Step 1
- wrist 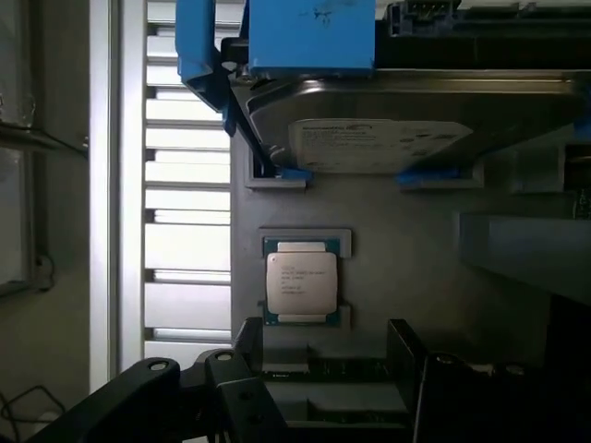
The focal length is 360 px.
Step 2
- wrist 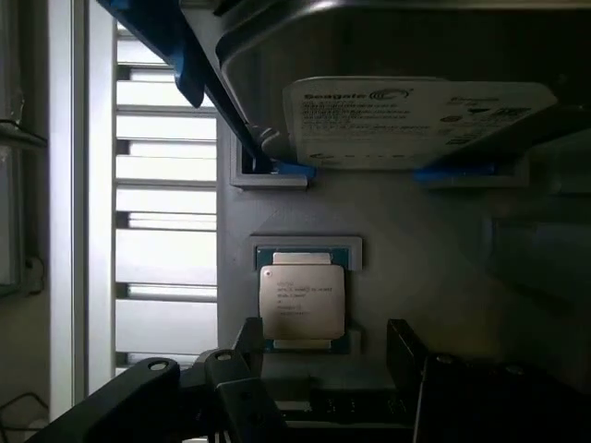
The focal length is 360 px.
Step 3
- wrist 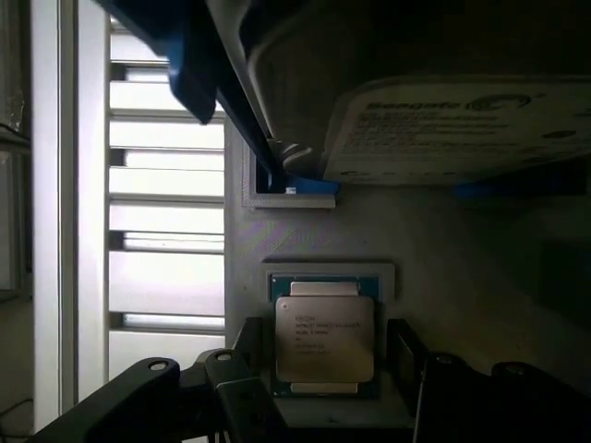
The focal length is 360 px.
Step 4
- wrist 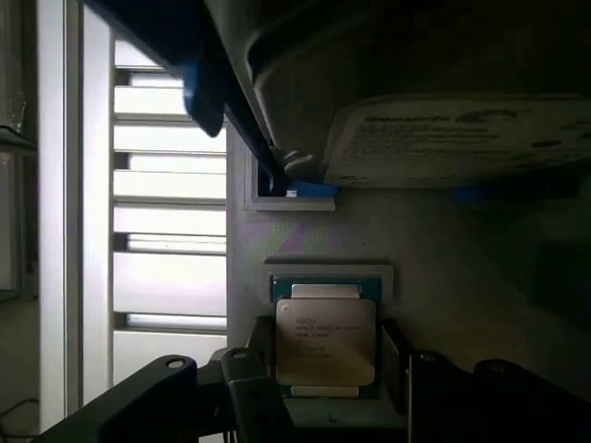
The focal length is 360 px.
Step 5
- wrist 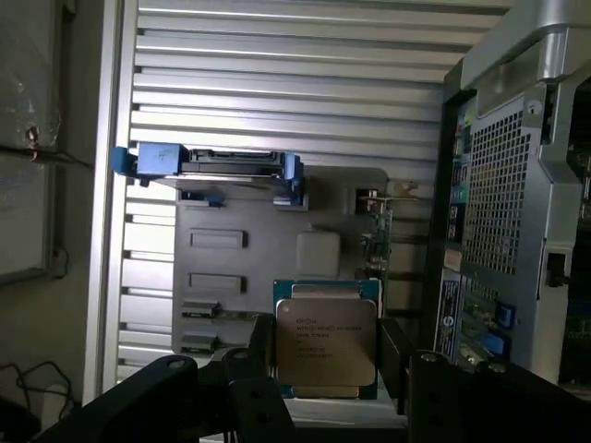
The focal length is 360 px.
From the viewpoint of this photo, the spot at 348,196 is 350 mm away.
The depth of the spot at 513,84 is 250 mm.
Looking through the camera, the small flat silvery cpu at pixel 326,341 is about 135 mm away.
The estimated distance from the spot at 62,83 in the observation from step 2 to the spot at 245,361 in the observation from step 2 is 186 mm.
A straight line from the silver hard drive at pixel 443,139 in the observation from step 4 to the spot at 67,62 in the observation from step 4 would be 185 mm long.
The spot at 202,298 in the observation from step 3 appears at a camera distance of 175 mm.
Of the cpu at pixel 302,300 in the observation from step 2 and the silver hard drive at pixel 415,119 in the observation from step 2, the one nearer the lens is the silver hard drive.
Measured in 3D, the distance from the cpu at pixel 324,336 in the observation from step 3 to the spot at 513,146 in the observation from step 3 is 105 mm.
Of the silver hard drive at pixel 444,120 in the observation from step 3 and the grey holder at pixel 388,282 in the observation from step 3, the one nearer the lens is the silver hard drive.
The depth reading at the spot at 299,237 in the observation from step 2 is 183 mm.
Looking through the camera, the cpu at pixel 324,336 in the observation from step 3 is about 153 mm away.
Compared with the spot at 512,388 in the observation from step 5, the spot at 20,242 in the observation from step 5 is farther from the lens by 1023 mm.
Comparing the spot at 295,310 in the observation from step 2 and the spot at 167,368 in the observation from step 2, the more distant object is the spot at 295,310 in the observation from step 2.
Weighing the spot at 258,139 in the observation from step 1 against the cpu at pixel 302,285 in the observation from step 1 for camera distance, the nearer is the spot at 258,139 in the observation from step 1.
